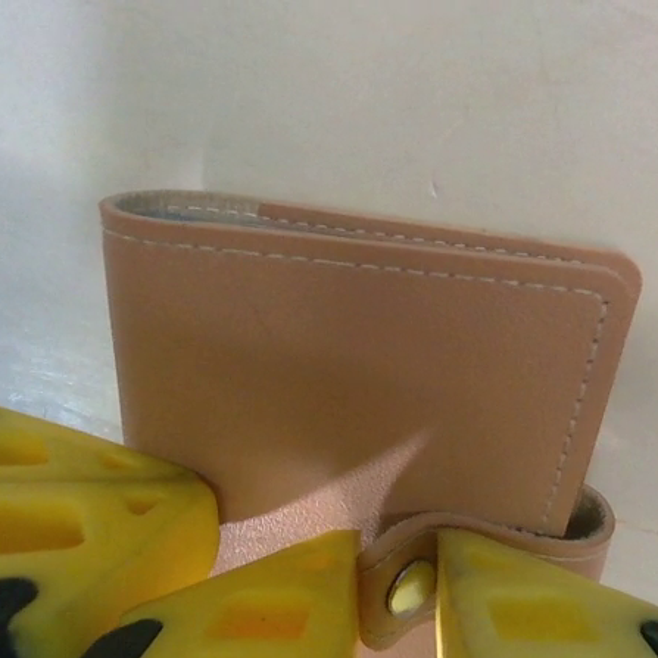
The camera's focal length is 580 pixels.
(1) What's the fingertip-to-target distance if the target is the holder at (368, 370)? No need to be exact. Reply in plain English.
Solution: The fingertips are 3 centimetres from the holder at (368, 370).
